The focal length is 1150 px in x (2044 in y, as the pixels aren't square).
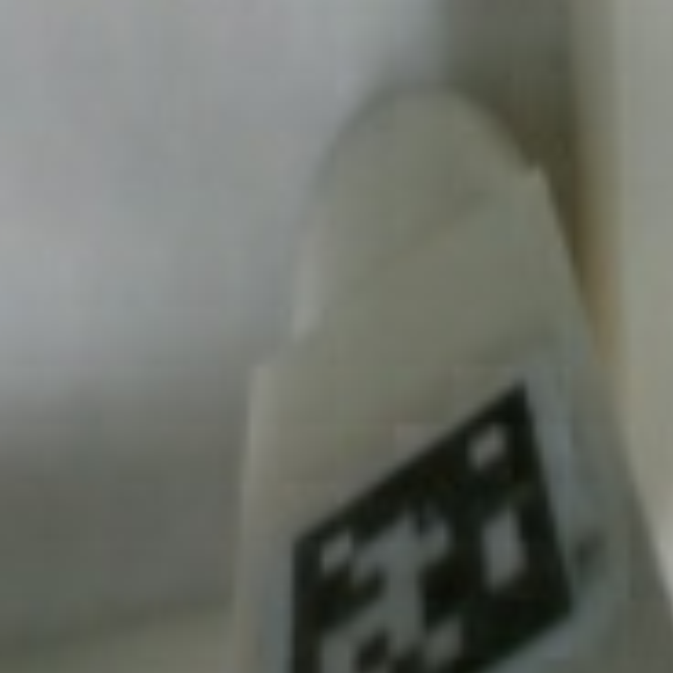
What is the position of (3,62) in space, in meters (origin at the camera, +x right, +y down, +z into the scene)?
(-0.037, -0.017, 0.134)

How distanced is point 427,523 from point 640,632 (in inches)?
0.80

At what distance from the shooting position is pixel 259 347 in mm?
141

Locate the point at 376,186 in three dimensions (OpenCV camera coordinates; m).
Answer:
(0.004, -0.009, 0.125)

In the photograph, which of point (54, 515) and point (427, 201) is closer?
point (427, 201)

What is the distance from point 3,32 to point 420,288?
0.055 metres

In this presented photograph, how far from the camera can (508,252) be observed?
0.102 metres

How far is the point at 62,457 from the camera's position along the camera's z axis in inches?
5.65

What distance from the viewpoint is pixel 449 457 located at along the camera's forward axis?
0.289ft

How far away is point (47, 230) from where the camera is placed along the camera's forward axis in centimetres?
13.8

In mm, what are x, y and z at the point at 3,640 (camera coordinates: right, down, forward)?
(-40, 21, 148)

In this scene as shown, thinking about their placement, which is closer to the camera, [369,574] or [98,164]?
[369,574]

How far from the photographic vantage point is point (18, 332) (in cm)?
14.0

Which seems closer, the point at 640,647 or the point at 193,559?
the point at 640,647

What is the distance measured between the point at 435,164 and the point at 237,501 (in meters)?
0.038

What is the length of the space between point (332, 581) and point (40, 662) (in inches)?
2.84

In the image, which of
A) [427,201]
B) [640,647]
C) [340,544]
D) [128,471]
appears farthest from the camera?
[128,471]

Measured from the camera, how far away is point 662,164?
0.366ft

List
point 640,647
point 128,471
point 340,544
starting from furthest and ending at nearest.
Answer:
point 128,471
point 340,544
point 640,647

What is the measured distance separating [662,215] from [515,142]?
0.026m

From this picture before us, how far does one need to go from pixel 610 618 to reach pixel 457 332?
3.0 cm

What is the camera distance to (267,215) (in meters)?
0.137

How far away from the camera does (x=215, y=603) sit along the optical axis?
147mm
